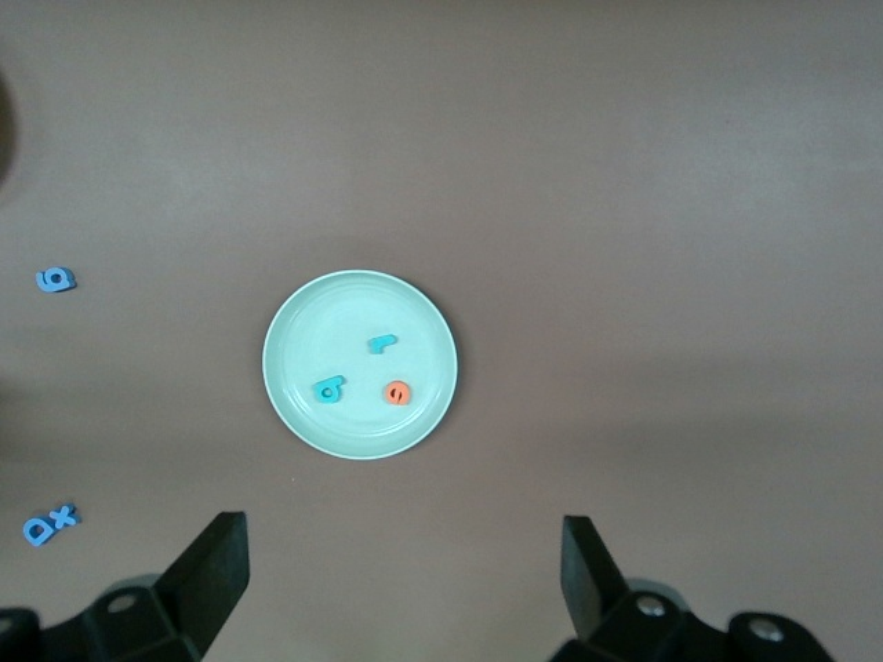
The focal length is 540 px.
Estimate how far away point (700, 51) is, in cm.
51.7
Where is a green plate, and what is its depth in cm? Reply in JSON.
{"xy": [312, 352], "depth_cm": 56.4}
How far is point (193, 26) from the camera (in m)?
0.520
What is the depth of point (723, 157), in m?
0.533
